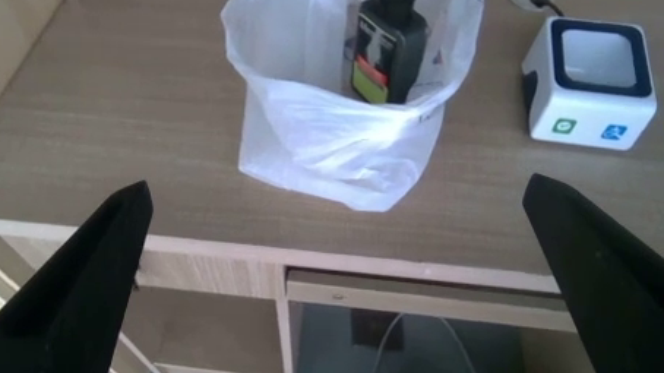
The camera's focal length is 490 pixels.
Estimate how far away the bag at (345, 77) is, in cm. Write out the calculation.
Physical size ≈ 17.0 cm
Edge pixels: (244, 77), (462, 77)
Size in the image = 462 - 244 = 218 px
Depth = focal length * physical size / size in the image = 490 * 17.0 / 218 = 38.2 cm
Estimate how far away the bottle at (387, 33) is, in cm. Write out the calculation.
Physical size ≈ 6.2 cm
Edge pixels: (356, 30), (426, 38)
Size in the image = sqrt((426 - 356)^2 + (38 - 30)^2) = 70 px
Depth = focal length * physical size / size in the image = 490 * 6.2 / 70 = 43.4 cm
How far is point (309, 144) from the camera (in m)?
0.360
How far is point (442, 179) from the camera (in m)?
0.430
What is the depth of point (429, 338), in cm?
103.2
